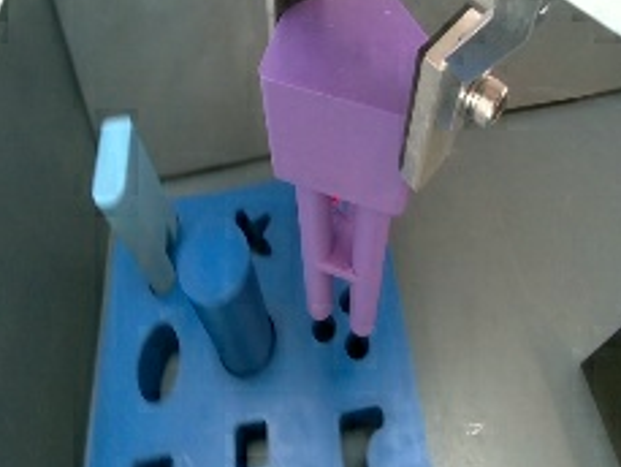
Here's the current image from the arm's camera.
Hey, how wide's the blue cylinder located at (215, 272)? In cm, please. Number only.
3.8

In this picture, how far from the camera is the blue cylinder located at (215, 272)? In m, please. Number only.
0.235

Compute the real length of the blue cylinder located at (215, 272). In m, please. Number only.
0.099

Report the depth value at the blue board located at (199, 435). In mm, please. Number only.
292

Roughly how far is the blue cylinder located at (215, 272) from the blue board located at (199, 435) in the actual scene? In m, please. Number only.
0.113

